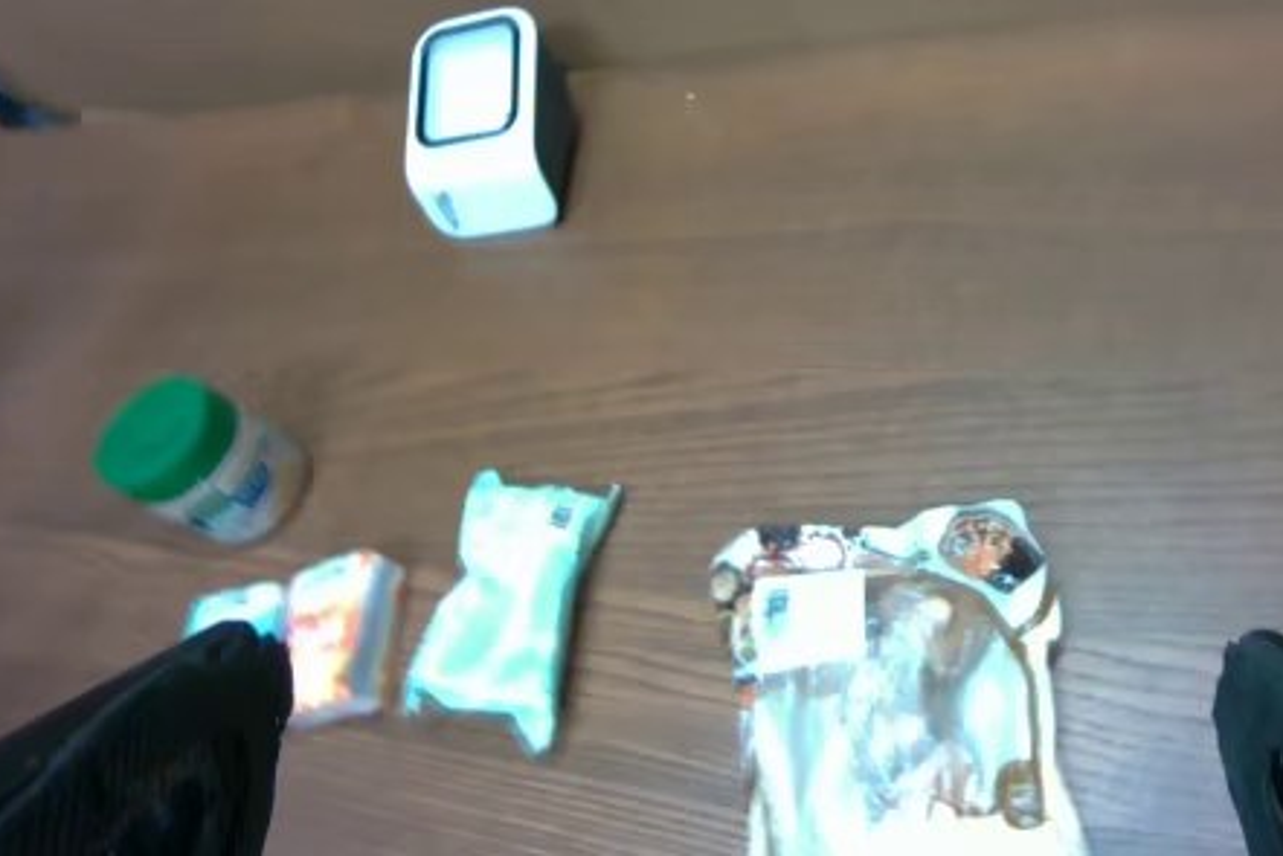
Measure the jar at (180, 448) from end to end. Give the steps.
Physical size ≈ 9.9 cm
Opposite edges: (117, 412), (288, 510)
Size in pixels = √((288 - 117)² + (510 - 412)²) = 197 px
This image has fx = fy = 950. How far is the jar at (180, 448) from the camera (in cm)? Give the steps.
Distance from the camera = focal length · physical size / size in pixels = 950 · 9.9 / 197 = 47.7 cm
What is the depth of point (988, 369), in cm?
46.5
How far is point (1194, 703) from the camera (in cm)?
36.2
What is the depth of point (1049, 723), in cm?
35.9
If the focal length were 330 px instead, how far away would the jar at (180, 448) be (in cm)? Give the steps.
Distance from the camera = focal length · physical size / size in pixels = 330 · 9.9 / 197 = 16.6 cm
